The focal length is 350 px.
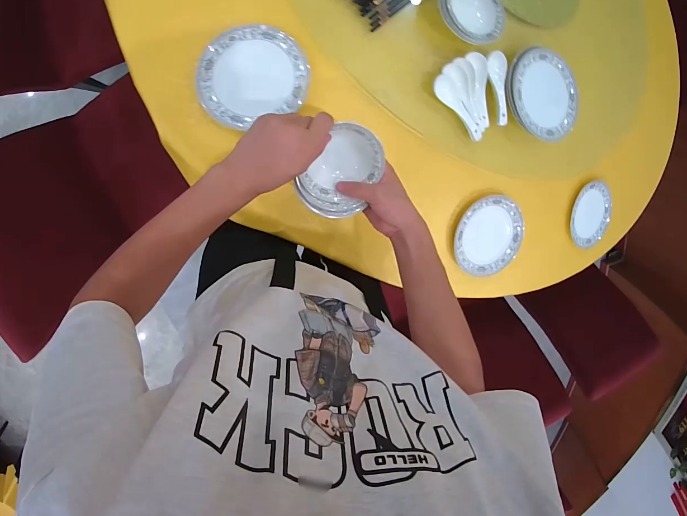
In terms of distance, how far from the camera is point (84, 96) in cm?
101.7

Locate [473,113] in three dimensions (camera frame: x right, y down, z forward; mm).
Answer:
(234, -250, 534)

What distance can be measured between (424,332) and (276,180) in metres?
0.26

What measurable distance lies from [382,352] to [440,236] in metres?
0.37

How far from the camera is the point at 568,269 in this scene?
765 millimetres

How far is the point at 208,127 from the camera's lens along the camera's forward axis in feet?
1.59

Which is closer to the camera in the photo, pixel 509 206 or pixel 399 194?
pixel 399 194

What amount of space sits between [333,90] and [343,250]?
284 mm

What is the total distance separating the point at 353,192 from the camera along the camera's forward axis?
17.65 inches

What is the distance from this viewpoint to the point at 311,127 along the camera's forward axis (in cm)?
35.4

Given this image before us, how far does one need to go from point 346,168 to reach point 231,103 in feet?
0.72

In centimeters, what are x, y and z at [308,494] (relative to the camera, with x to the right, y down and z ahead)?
(-1.7, 14.7, 17.7)

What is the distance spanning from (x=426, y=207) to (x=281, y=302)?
0.39 metres

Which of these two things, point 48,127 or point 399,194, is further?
point 48,127

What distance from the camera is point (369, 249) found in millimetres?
642

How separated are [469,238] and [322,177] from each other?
361mm

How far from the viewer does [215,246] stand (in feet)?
2.20

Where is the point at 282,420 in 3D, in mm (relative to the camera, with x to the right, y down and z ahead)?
(-41, 114, 220)

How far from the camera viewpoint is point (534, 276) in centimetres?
74.8

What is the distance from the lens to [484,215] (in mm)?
642
